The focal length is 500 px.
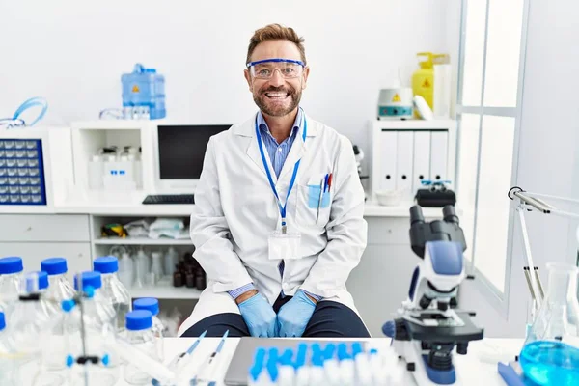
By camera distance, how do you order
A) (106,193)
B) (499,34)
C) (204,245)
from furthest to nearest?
1. (106,193)
2. (499,34)
3. (204,245)

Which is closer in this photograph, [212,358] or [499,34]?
[212,358]

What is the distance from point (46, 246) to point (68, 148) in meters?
0.54

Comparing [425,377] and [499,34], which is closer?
[425,377]

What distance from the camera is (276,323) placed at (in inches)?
64.2

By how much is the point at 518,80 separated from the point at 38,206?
2.32m

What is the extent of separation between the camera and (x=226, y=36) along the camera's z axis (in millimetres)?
2955

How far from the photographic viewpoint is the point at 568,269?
3.04 feet

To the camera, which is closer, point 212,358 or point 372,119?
point 212,358

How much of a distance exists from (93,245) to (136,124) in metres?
0.68

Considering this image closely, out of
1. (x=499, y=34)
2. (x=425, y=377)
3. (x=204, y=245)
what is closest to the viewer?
(x=425, y=377)

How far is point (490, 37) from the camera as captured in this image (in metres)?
2.33

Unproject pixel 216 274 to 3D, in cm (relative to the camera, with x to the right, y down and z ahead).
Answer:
(-25, 28, 172)

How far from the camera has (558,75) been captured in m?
1.64

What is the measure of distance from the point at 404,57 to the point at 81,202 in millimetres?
1974

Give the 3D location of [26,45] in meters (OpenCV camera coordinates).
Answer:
(-1.57, -0.88, 2.98)

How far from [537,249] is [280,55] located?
1.14m

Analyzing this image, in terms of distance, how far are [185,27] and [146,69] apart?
0.36 metres

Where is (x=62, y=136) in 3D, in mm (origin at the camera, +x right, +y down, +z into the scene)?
(-1200, -298, 2635)

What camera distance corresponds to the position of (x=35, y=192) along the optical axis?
8.41 ft

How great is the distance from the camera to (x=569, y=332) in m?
1.00

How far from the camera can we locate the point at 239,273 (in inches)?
67.3

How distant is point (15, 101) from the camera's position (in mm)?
3047
